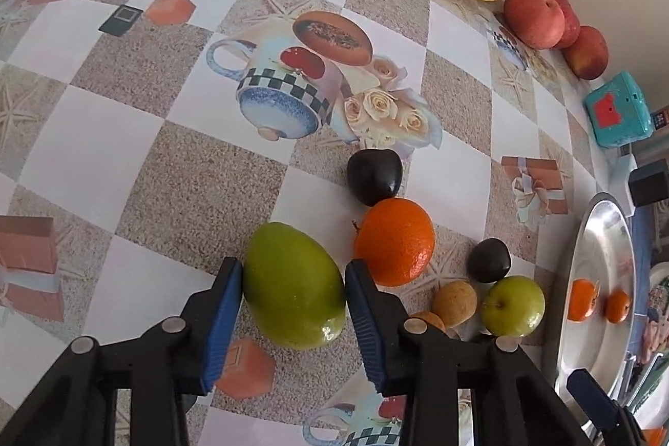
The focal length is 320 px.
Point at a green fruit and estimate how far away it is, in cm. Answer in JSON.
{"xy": [291, 281], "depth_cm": 10.6}
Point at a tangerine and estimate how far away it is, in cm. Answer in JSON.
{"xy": [394, 241], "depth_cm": 12.0}
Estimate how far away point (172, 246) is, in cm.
13.3
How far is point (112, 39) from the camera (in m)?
0.150
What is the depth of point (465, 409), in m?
0.138
